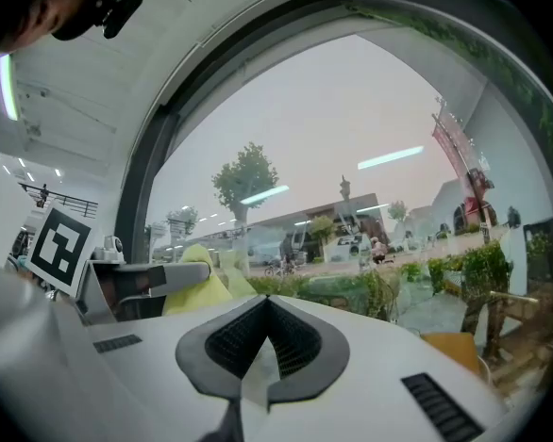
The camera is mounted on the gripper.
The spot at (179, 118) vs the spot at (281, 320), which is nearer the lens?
The spot at (281, 320).
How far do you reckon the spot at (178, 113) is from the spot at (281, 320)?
About 165.8 cm.
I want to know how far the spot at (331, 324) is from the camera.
About 10.3 cm.
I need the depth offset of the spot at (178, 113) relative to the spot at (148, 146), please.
About 19.8 cm.
